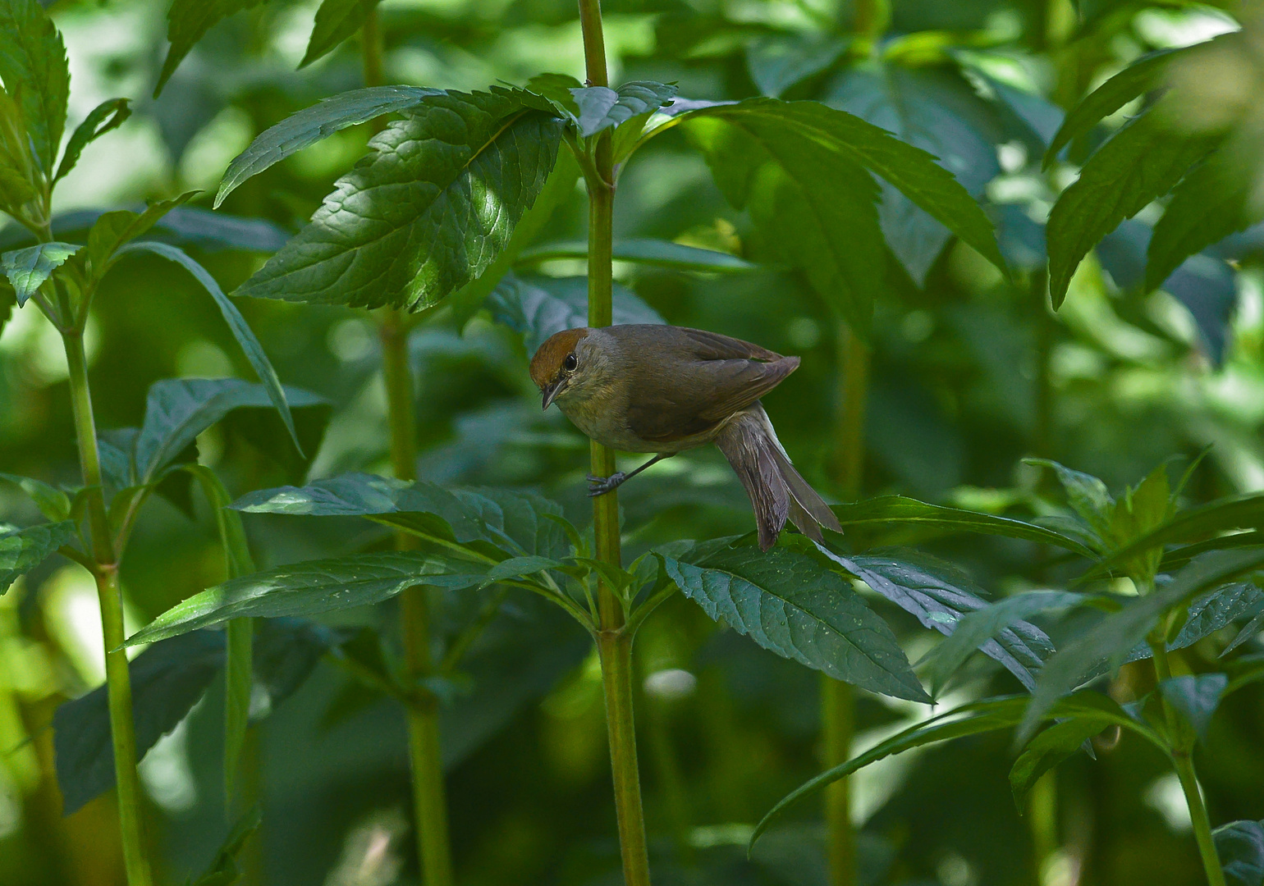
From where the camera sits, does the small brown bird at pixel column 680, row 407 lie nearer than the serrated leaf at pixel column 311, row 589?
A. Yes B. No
B

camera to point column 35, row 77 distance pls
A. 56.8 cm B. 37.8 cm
A

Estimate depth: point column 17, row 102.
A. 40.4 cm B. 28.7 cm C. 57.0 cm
C

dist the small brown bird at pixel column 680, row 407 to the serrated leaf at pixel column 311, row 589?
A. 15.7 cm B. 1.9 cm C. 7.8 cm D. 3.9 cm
A

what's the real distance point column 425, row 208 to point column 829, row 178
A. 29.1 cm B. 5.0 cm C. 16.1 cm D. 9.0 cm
C

